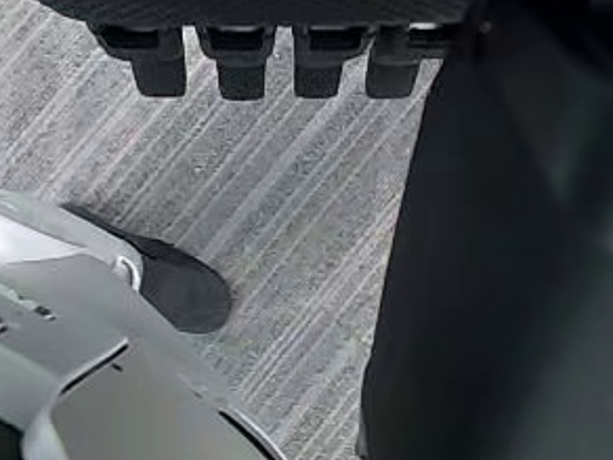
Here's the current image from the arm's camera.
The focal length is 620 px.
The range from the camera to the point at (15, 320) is 126 millimeters.
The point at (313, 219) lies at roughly 601 millimeters from the camera.
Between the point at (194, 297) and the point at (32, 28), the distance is 294 millimeters.
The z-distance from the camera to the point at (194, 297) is 561 millimeters.
